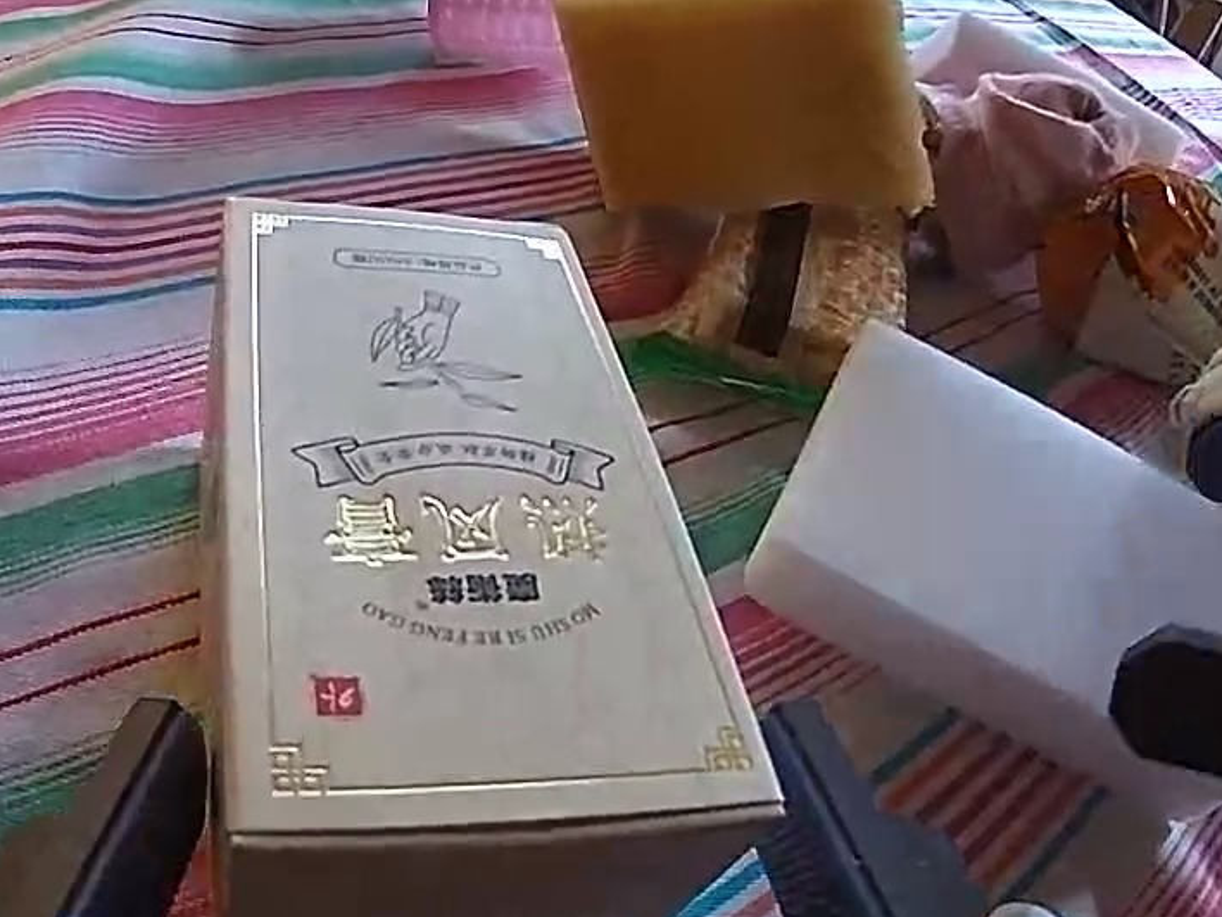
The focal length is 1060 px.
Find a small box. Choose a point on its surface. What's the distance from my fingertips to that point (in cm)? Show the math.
Where the fingertips would meet: pixel (471, 708), depth: about 13.1 cm
Small box: pixel (480, 717), depth: about 9.1 cm
Forward = object depth - fingertip depth = 9.1 - 13.1 = -4.0 cm
Right of the fingertips: about 0.1 cm
Down from the fingertips: about -1.0 cm
Distance = sqrt(forward^2 + right^2 + down^2) = sqrt((-4.0)^2 + 0.1^2 + (-1.0)^2) = 4.1 cm
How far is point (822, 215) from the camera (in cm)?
24.5
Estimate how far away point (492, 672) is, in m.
0.09
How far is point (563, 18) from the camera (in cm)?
21.6
